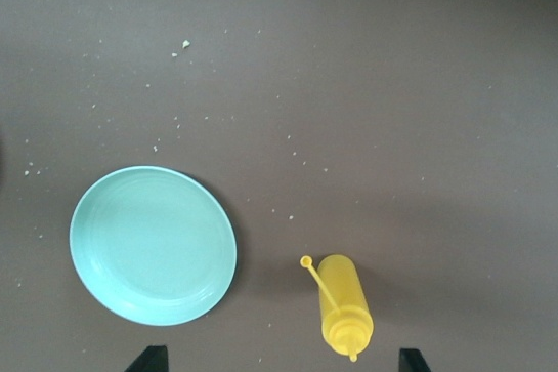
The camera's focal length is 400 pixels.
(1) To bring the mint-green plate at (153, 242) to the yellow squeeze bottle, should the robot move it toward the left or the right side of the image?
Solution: right
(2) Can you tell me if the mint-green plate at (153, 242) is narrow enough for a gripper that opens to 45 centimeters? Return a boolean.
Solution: true
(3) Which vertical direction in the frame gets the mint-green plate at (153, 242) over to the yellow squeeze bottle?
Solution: down
